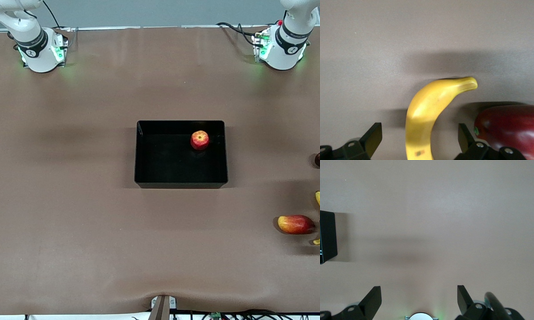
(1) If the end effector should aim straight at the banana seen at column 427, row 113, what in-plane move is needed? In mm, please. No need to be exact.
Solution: right by 10 millimeters and up by 25 millimeters
